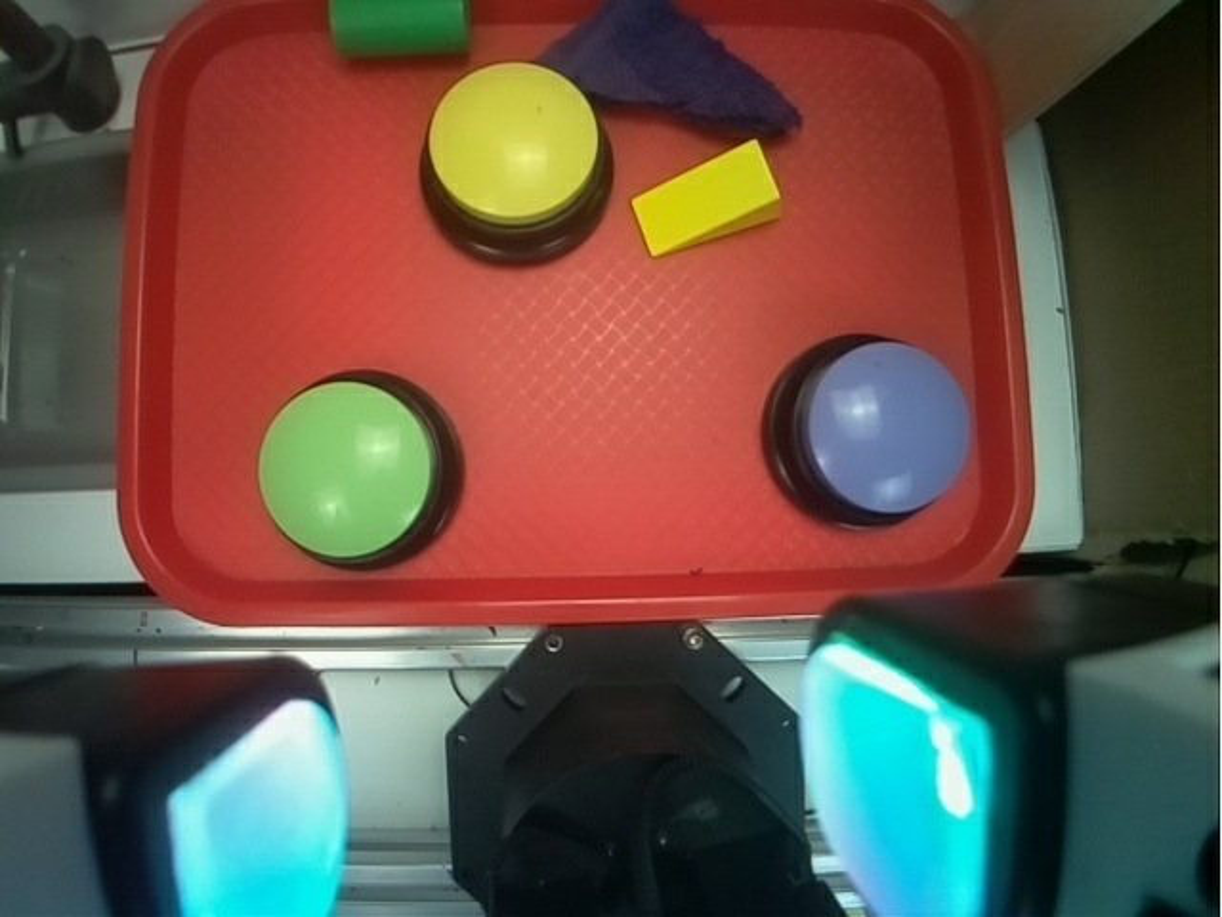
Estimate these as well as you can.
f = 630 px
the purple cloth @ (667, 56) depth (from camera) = 28.5 centimeters
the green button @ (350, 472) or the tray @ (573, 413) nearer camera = the green button
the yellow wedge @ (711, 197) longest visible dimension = 6.2 centimeters
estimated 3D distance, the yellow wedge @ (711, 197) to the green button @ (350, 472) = 19.5 centimeters
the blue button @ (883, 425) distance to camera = 25.0 centimeters
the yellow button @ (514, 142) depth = 25.1 centimeters
